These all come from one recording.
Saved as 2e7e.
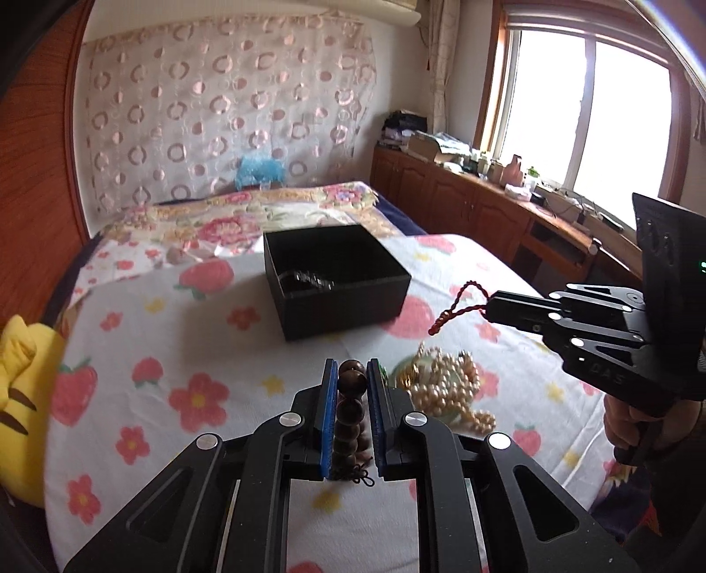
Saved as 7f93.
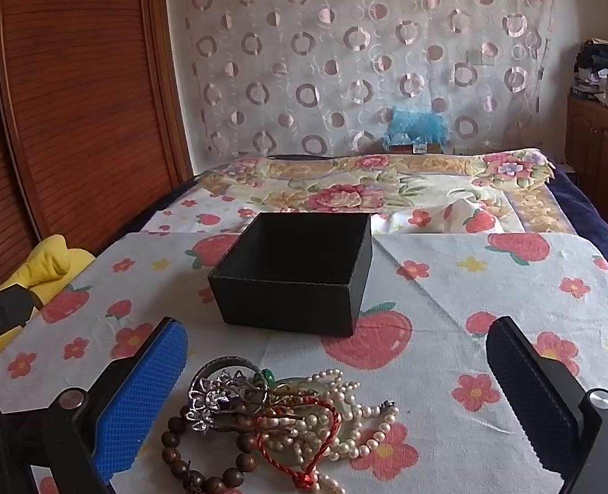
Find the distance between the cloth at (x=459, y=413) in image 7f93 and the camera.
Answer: The distance between the lens and the cloth at (x=459, y=413) in image 7f93 is 0.222 meters.
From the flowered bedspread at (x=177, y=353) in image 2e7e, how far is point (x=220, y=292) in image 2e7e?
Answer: From the flowered bedspread at (x=177, y=353) in image 2e7e to point (x=220, y=292) in image 2e7e it is 0.097 meters.
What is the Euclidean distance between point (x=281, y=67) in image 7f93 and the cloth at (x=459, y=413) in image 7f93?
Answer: Measured point to point, point (x=281, y=67) in image 7f93 and the cloth at (x=459, y=413) in image 7f93 are 2.174 meters apart.
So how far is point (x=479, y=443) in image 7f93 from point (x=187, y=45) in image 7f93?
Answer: Point (x=479, y=443) in image 7f93 and point (x=187, y=45) in image 7f93 sit about 2.514 meters from each other.
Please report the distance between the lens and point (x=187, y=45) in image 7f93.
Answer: The z-distance from the camera to point (x=187, y=45) in image 7f93 is 2.060 meters.
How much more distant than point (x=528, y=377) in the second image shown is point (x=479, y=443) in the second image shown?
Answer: The additional distance from the camera to point (x=479, y=443) in the second image shown, beyond point (x=528, y=377) in the second image shown, is 0.124 meters.
